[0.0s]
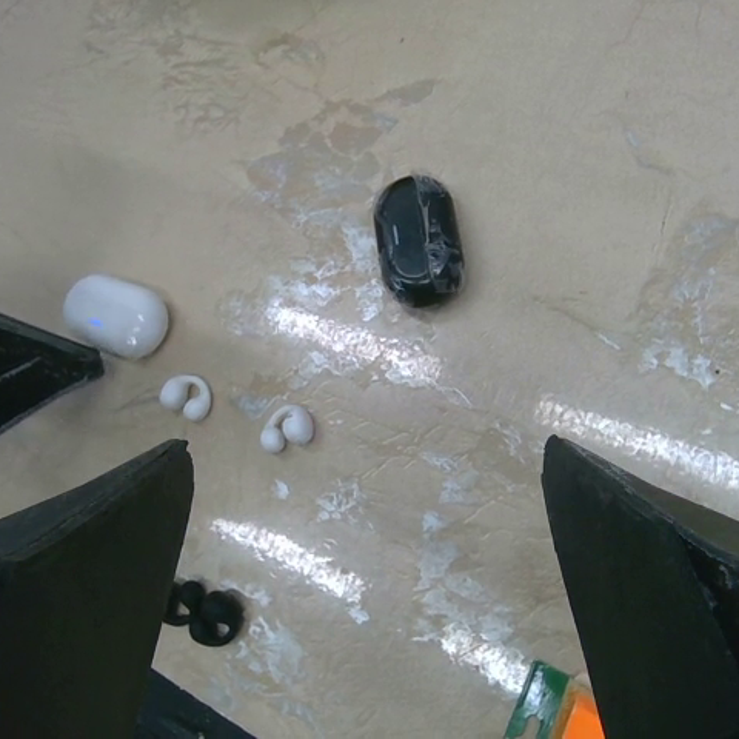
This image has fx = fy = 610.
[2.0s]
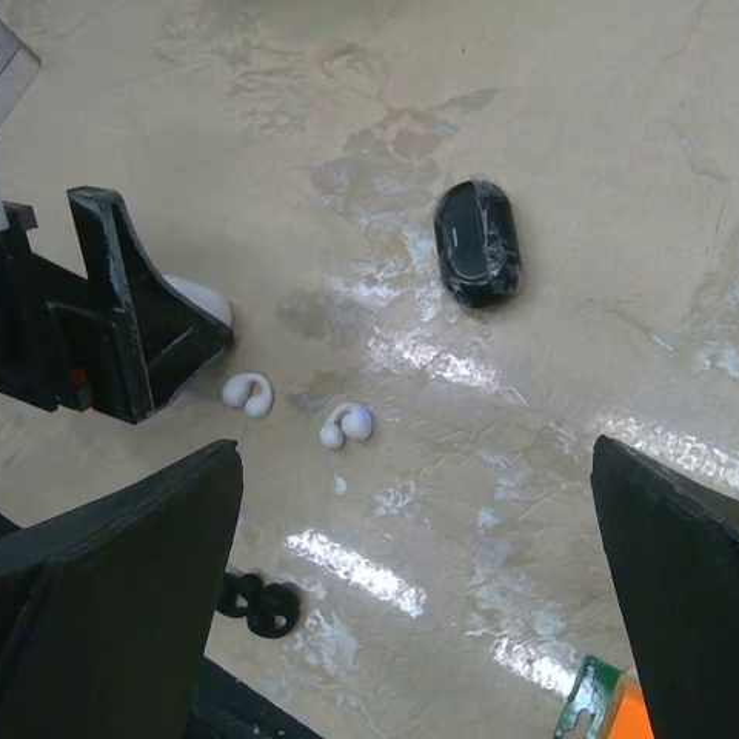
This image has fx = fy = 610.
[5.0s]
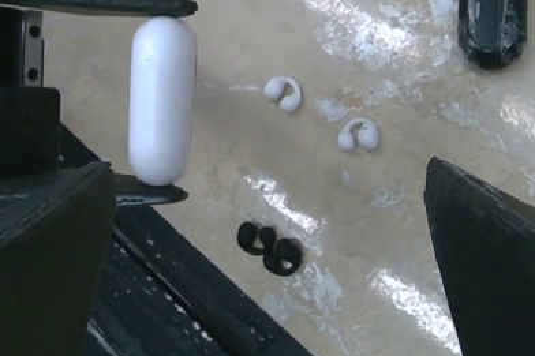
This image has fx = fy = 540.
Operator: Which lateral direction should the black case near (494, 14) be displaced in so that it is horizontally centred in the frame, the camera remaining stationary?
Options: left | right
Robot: left
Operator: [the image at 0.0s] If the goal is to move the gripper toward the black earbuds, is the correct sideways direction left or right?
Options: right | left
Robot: left
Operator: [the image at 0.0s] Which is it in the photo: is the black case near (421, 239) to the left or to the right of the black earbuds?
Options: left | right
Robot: right
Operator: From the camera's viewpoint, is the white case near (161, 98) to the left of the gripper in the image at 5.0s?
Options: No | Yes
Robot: Yes
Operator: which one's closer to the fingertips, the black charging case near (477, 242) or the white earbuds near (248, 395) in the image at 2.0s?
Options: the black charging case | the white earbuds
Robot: the black charging case
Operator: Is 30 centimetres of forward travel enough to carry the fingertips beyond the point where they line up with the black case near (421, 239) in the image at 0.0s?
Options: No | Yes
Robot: Yes
